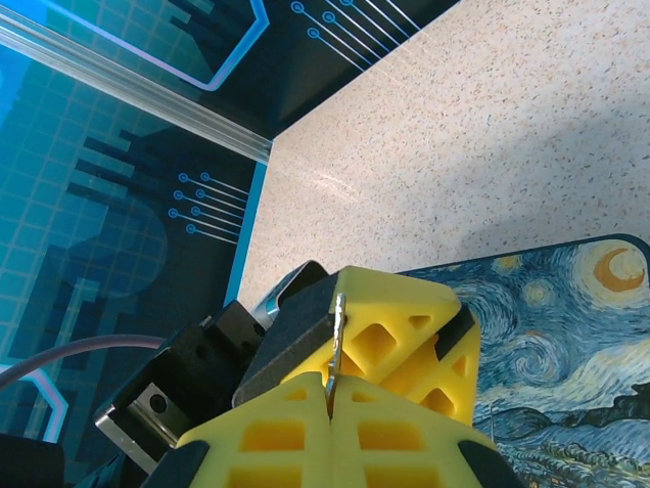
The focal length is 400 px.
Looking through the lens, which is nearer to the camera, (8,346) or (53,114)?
(8,346)

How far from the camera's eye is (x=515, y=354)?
0.203 meters

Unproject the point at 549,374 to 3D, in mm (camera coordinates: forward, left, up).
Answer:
(187, -106, -62)

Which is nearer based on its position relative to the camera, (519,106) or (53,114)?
(519,106)

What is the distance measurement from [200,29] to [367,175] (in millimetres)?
344

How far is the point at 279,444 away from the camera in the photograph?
7.3 cm

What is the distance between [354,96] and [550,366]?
49.0 cm

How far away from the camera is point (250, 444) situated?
7.1 cm

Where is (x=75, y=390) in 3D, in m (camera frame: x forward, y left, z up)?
(0.616, 0.390, -0.228)

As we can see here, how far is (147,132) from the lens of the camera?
0.740m

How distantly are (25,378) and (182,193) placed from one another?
384 millimetres

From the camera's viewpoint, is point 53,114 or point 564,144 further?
point 53,114

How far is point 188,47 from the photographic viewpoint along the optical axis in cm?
62.8

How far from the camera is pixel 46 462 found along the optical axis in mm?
147

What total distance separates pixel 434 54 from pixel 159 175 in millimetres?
524

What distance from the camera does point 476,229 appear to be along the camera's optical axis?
339 mm

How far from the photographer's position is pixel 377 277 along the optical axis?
0.422 ft
